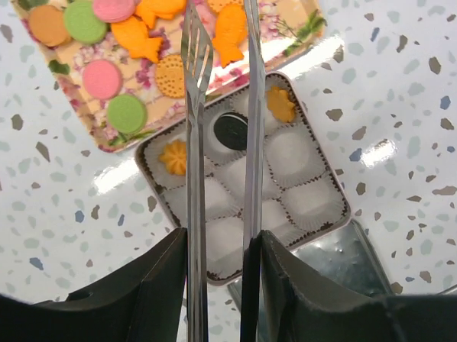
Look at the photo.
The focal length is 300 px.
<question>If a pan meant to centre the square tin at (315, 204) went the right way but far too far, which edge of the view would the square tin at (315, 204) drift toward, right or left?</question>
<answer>left</answer>
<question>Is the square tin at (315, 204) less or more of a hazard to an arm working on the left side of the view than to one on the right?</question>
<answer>less</answer>
